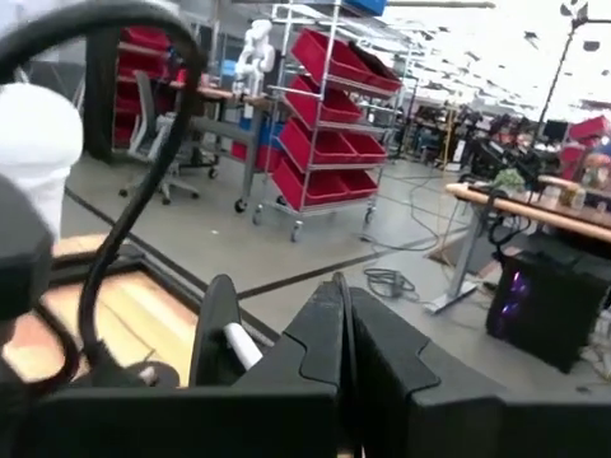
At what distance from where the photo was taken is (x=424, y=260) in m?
3.33

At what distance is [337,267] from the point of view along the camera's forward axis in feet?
9.43

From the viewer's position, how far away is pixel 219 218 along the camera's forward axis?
339.9 cm

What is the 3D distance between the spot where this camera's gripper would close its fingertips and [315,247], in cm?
306.6

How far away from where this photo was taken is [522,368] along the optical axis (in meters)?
2.06

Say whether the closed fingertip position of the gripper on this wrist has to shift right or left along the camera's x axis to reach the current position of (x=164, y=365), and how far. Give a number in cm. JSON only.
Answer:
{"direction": "left", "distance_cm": 16.4}

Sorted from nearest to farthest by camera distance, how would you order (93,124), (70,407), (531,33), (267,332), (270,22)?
(70,407), (267,332), (270,22), (93,124), (531,33)

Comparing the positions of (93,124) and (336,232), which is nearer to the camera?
(336,232)

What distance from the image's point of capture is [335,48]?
3.02 meters

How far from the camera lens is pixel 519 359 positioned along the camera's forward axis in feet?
7.00

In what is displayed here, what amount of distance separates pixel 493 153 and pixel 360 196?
1.43m

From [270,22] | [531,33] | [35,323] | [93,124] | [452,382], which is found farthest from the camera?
[531,33]

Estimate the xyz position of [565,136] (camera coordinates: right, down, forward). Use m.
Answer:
(3.082, -1.093, 4.839)

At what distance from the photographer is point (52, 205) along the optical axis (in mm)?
1826

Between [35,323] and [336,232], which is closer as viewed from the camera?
[35,323]

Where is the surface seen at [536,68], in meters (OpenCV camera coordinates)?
(2.635, -1.838, 4.665)

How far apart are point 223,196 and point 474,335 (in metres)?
2.58

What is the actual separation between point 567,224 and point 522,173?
1.385 ft

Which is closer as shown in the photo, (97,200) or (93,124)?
(97,200)

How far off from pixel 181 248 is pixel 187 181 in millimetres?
1618

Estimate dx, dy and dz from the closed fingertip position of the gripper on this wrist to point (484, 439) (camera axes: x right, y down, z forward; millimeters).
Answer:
(7, 2, -69)

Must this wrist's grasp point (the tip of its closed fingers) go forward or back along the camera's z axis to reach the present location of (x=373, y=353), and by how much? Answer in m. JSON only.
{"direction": "back", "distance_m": 0.035}

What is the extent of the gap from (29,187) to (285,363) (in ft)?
6.52

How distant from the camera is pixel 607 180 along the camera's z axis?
201.4 centimetres

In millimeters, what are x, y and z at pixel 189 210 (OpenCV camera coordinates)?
(-974, -154, 3435)

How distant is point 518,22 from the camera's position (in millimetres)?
4605

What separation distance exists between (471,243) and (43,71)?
426.8 centimetres
